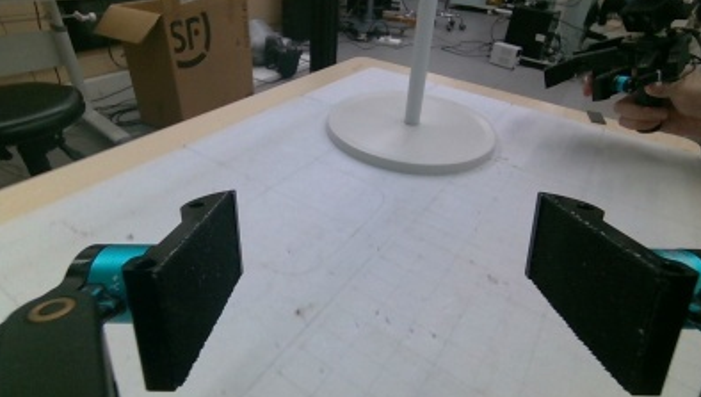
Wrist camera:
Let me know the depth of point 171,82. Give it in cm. 160.0 cm.
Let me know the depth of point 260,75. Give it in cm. 237.0 cm.
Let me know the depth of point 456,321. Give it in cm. 25.9 cm.
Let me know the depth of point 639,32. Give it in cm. 42.3 cm.
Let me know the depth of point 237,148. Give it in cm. 42.5 cm.
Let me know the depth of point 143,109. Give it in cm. 177.1 cm.
